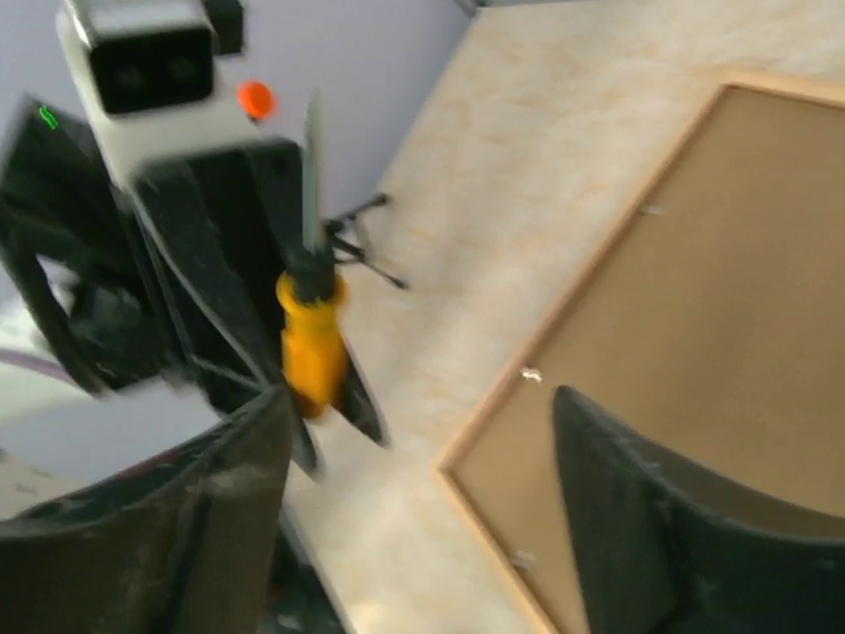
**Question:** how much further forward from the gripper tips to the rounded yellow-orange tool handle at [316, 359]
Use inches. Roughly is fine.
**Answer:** 1

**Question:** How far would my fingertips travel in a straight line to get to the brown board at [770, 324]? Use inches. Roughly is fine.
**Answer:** 13

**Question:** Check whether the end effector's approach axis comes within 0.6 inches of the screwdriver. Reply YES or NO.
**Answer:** NO.

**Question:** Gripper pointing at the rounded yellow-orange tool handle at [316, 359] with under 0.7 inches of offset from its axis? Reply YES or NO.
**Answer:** NO.

